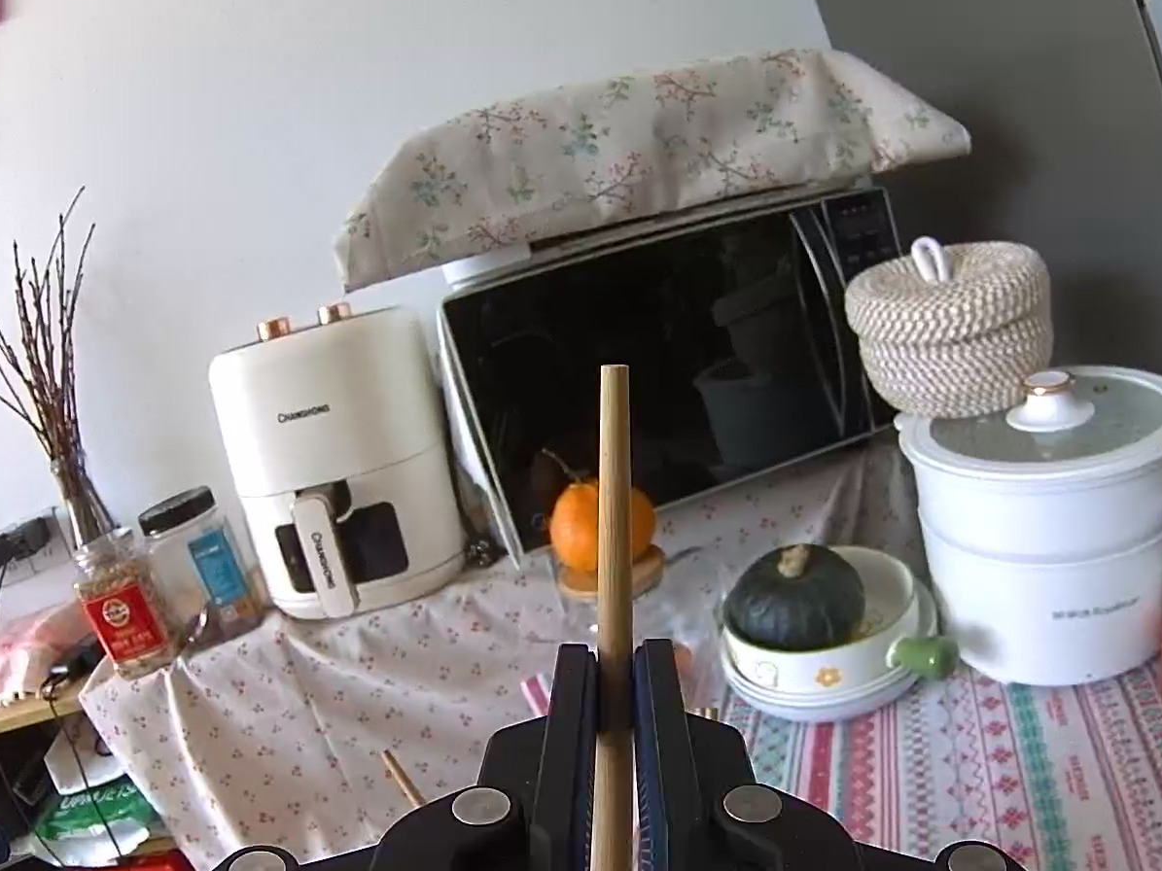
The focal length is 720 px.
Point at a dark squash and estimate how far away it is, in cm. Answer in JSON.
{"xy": [802, 596], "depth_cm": 50.0}
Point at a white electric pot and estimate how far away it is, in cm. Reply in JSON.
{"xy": [1045, 504], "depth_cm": 38.8}
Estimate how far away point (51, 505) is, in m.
0.83
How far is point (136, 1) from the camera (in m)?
0.71
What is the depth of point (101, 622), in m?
0.62
